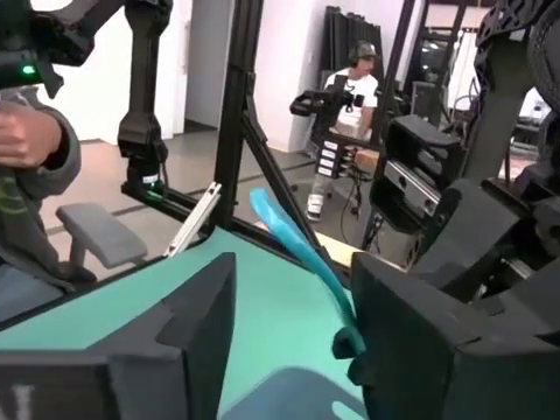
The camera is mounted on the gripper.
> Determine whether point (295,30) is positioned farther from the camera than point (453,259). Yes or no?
Yes.
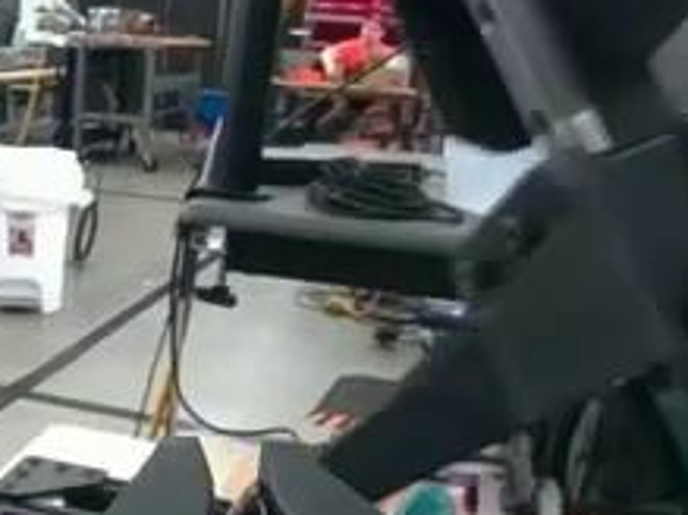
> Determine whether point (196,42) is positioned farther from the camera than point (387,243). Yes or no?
Yes.
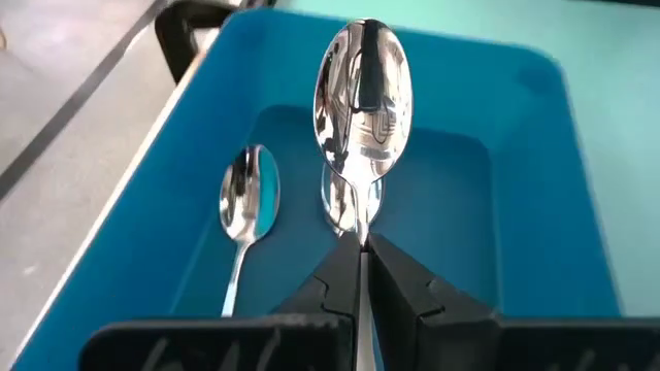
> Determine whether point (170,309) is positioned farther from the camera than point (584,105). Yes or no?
No.
